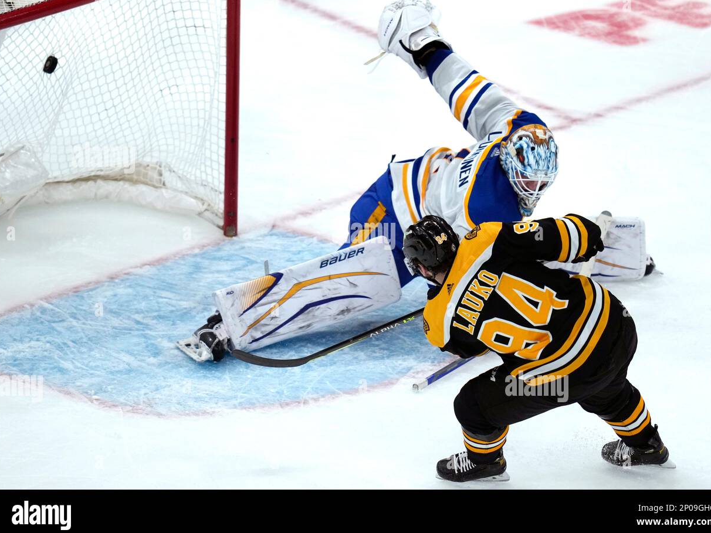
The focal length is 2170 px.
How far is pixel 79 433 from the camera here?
5812 millimetres

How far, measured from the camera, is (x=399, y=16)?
676 cm

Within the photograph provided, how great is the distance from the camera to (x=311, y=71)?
37.8 ft

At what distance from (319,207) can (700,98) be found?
297 cm

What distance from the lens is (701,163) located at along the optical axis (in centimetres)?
976

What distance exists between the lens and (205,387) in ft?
20.9

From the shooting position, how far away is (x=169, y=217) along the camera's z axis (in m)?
8.59

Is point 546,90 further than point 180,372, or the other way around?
point 546,90

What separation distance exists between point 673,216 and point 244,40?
4085 millimetres

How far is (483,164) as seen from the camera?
6.28 metres

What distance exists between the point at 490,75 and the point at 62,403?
5747mm

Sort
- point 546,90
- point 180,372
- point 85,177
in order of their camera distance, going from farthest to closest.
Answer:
point 546,90 > point 85,177 > point 180,372

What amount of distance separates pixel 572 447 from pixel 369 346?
124 cm

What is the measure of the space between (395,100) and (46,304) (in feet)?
13.2

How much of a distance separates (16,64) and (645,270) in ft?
7.92

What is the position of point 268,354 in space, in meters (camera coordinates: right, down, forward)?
(-0.27, 0.28, 6.78)

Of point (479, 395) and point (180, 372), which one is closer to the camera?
point (479, 395)

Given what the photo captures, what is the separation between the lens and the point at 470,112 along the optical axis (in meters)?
6.77

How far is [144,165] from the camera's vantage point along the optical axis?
8651mm

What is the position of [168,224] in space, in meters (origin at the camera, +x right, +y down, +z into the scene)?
(-0.73, -0.16, 8.47)

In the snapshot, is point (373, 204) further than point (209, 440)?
Yes

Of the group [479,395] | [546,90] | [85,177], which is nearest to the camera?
[479,395]

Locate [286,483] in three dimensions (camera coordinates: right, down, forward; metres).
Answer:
(-0.17, 0.53, 5.33)
